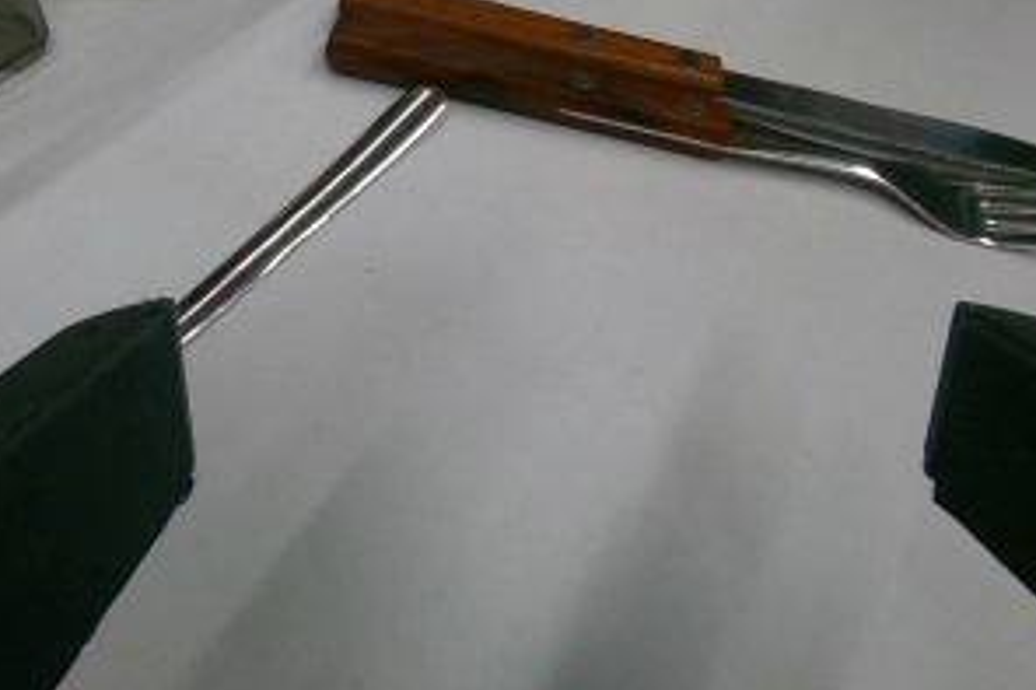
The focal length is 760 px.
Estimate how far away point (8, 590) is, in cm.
5.6
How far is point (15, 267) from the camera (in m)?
0.14
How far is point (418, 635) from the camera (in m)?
0.11
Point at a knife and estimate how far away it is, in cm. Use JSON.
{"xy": [575, 75], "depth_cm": 17.9}
